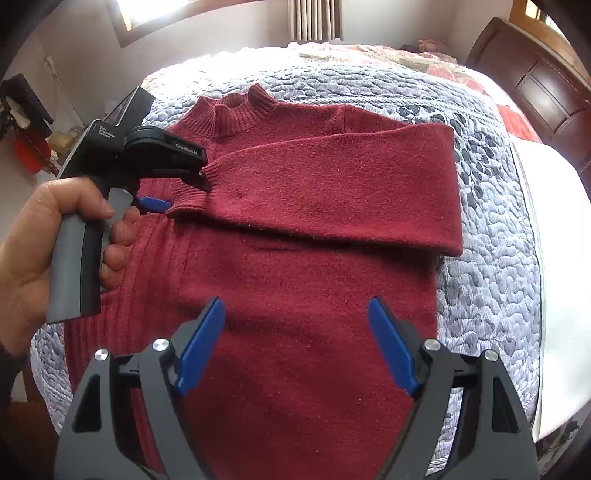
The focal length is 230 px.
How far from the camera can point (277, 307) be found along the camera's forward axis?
196mm

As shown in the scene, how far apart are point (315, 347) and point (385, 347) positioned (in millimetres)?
102

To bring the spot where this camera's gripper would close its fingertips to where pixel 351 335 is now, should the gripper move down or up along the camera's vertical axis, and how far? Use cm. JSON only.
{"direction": "down", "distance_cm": 4.5}

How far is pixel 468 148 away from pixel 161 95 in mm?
1194

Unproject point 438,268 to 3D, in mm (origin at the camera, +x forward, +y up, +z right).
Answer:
(206, -28, 150)

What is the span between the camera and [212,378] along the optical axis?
174 mm

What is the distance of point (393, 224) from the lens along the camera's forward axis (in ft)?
0.668

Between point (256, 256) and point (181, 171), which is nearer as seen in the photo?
point (181, 171)

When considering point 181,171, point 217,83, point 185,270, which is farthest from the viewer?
point 217,83

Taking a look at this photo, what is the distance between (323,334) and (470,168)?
0.299 m

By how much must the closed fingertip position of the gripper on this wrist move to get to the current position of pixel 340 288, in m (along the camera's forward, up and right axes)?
(0.070, -0.006, 0.038)

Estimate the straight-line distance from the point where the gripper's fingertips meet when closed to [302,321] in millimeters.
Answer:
69

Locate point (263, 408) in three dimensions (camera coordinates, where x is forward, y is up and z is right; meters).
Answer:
(0.162, -0.150, -0.030)

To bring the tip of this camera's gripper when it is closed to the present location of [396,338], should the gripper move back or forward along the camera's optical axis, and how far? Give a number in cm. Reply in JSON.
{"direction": "back", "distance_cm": 4.8}

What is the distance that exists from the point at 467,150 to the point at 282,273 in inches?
12.48

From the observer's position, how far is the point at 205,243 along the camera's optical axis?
0.228 m

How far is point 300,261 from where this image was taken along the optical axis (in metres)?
0.213

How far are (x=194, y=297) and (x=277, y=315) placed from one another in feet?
0.282

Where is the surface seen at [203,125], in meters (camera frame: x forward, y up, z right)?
(0.296, 0.180, -0.144)

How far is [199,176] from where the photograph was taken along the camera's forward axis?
0.215 m

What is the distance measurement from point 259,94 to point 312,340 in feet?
1.052

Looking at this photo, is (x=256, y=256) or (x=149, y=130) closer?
(x=149, y=130)

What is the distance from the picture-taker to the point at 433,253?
0.642ft

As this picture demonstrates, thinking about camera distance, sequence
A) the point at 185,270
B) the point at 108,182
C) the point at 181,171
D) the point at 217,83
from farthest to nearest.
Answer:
1. the point at 217,83
2. the point at 185,270
3. the point at 181,171
4. the point at 108,182

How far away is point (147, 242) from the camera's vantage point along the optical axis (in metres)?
0.239

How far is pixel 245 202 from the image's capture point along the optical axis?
0.753 feet
